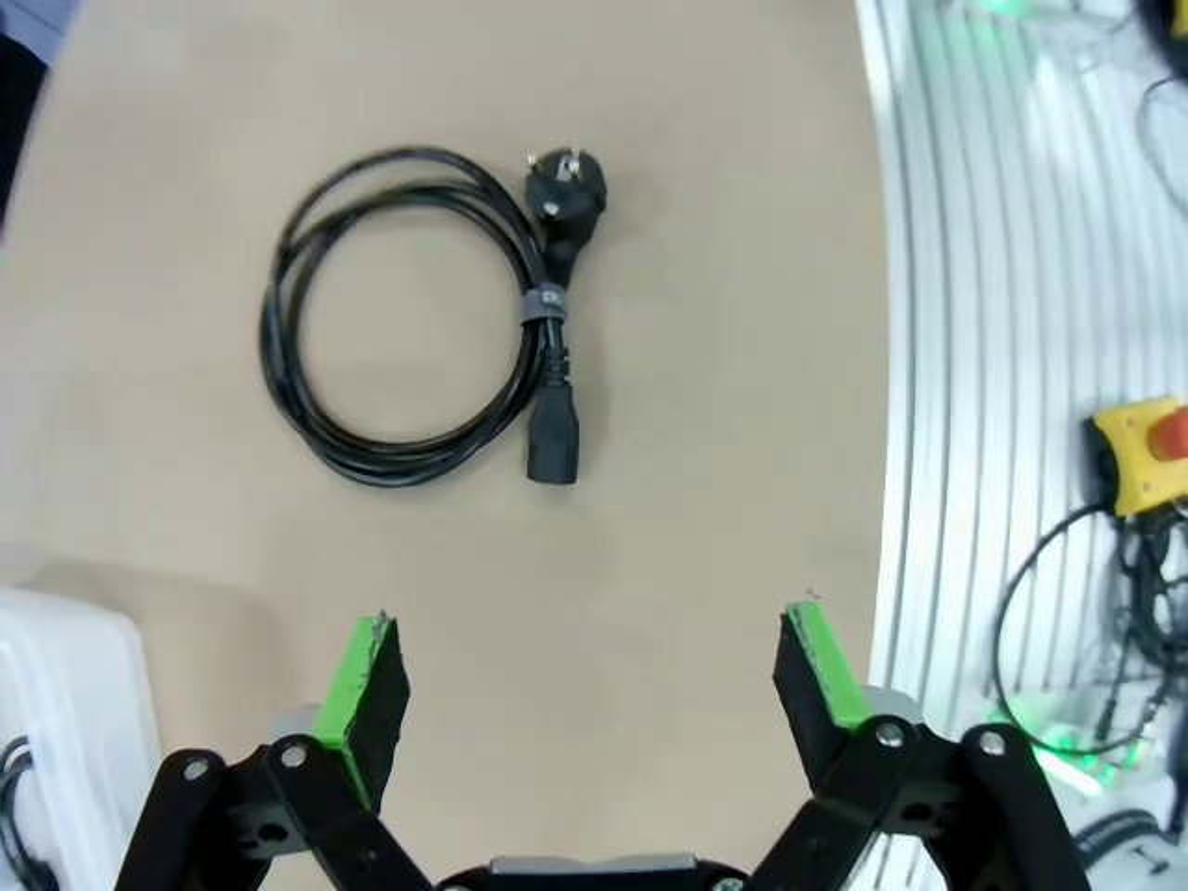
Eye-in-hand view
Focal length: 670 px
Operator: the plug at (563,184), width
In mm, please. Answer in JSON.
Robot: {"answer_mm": 28}
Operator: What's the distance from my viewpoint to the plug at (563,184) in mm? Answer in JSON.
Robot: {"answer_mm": 279}
